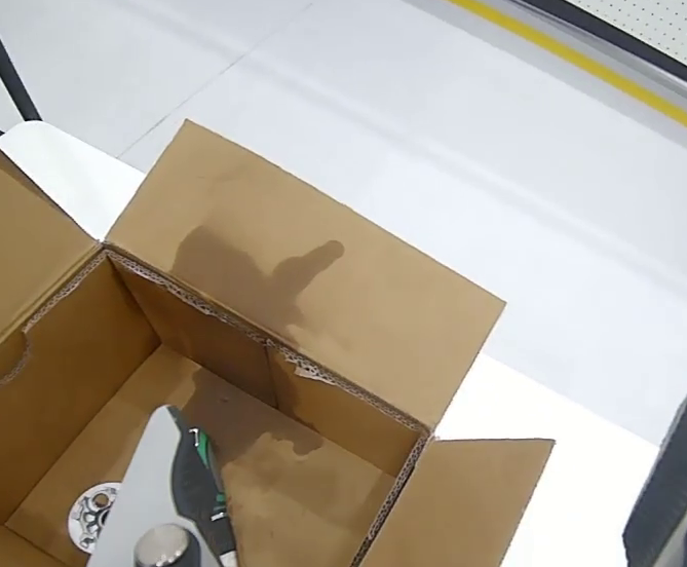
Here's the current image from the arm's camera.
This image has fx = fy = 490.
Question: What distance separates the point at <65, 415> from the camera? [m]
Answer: 0.48

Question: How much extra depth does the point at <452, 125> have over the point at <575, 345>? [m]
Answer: 0.45

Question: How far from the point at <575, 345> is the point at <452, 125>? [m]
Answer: 0.89

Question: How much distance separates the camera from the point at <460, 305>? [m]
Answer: 0.38

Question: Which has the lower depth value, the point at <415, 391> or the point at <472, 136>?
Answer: point at <415, 391>

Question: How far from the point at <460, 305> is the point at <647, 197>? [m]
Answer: 1.65

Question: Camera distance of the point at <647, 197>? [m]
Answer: 1.65

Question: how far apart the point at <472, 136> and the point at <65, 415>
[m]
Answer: 1.56

